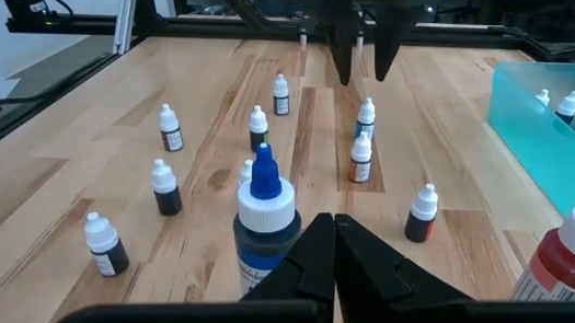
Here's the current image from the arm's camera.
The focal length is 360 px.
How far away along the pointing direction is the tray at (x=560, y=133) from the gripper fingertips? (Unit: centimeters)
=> 19.3 cm
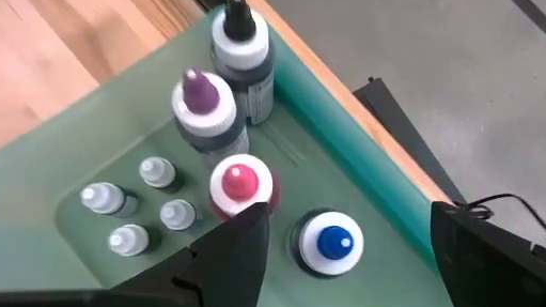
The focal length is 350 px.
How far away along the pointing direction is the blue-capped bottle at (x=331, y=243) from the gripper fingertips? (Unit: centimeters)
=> 2.5 cm
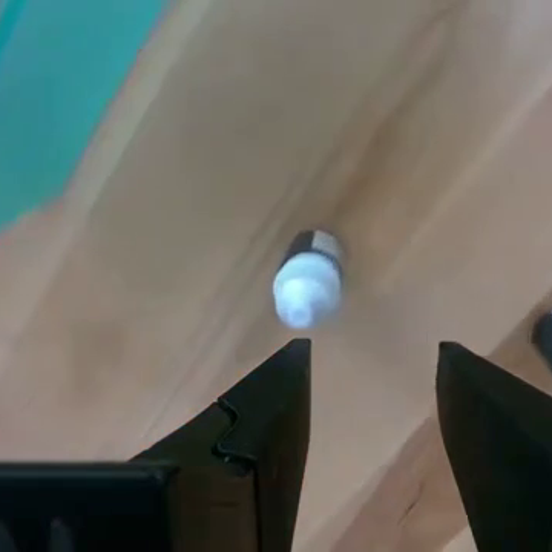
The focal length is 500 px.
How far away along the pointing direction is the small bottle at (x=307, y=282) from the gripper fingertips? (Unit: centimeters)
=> 2.2 cm
